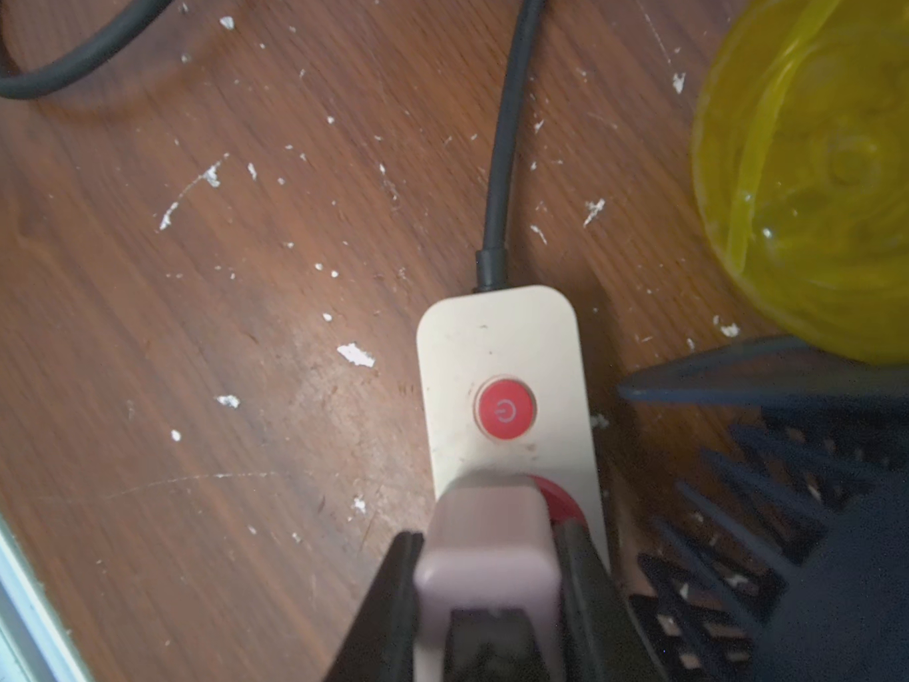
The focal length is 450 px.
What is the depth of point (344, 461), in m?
0.144
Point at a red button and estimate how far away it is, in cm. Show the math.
Location: (506, 411)
Edge pixels: (483, 387), (527, 430)
Span in the image = sqrt((527 - 483)**2 + (430 - 387)**2) = 62 px
Physical span ~ 1.4 cm
Depth = focal length * physical span / span in the image = 450 * 1.4 / 62 = 10.2 cm
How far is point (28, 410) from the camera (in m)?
0.156
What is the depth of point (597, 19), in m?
0.131
